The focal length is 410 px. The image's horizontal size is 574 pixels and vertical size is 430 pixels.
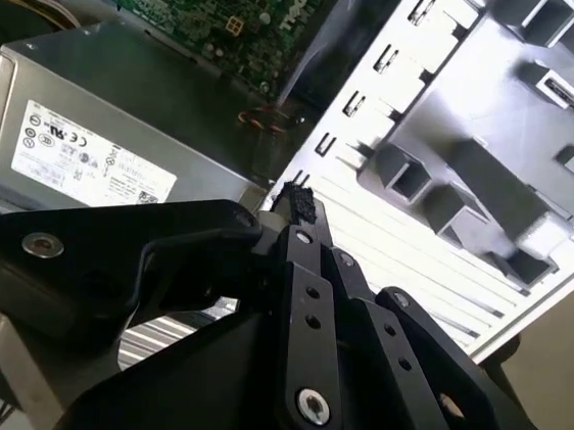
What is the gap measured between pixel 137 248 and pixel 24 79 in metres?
0.161

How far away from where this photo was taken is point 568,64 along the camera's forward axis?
1.065ft

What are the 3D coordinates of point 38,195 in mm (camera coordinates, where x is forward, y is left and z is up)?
(222, 138, 11)

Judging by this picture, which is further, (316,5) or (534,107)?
(534,107)

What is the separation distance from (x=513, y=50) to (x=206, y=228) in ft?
1.075

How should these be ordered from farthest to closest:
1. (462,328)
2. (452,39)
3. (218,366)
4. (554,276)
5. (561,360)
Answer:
(561,360) > (462,328) > (554,276) > (452,39) > (218,366)

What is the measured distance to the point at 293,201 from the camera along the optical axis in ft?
0.484

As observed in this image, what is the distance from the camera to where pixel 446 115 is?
349 millimetres

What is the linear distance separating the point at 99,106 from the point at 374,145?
0.794 ft

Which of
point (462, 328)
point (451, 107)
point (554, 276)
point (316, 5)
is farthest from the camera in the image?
point (462, 328)

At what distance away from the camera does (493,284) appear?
451 millimetres

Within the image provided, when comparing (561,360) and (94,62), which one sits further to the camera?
(561,360)

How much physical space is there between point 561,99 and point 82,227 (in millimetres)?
362

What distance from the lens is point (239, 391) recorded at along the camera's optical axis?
0.067m

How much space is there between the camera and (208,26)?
12.18 inches

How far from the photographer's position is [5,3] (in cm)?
31.0

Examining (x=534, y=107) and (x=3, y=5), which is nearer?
(x=3, y=5)

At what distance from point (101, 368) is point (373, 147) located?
333 mm

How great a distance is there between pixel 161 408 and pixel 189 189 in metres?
0.169

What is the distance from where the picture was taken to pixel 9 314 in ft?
0.216

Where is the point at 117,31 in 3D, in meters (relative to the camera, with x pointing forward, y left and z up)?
(0.288, 0.120, 0.131)

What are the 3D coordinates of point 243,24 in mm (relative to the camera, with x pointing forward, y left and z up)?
(307, 33, 144)

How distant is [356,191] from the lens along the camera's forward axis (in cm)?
39.1
